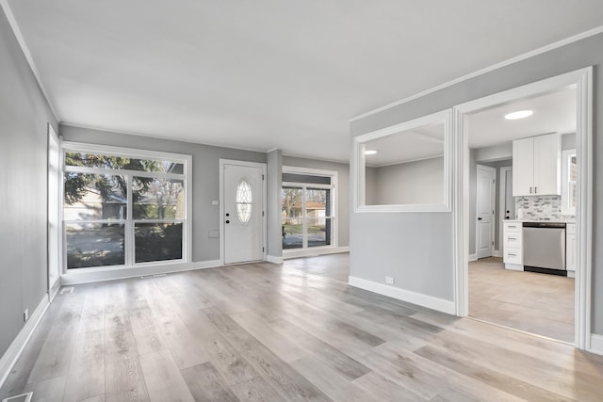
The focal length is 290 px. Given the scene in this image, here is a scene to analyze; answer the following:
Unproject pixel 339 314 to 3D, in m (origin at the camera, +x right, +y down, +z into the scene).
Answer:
(0.41, 1.22, 3.12)

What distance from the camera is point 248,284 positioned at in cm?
446

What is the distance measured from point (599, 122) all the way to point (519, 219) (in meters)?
4.25

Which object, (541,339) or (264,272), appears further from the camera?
(264,272)

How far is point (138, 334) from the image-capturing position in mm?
2678

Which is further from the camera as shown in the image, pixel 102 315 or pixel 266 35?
pixel 102 315

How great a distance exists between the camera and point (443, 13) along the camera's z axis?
6.68 ft

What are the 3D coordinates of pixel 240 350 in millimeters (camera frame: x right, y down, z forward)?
(-490, 1208, 2355)

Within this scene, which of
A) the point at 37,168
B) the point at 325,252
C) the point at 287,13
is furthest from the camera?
the point at 325,252

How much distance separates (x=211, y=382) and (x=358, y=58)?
282 cm

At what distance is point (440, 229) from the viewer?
3.27 m

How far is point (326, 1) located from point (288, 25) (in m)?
0.37

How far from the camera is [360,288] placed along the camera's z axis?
416cm

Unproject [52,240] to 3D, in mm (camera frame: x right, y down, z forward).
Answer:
(-3732, 593, 4375)

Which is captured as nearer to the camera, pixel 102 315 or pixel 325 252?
pixel 102 315

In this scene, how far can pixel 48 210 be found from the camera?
11.9 feet

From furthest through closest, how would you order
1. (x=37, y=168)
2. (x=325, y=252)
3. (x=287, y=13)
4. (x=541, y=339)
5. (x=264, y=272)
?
(x=325, y=252) → (x=264, y=272) → (x=37, y=168) → (x=541, y=339) → (x=287, y=13)

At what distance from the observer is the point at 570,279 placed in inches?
188

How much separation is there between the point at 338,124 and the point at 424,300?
9.35 feet

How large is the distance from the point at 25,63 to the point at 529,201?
8.02 metres

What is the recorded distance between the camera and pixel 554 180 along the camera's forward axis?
5238 mm

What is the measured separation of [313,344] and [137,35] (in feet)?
9.35

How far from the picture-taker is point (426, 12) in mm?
2031
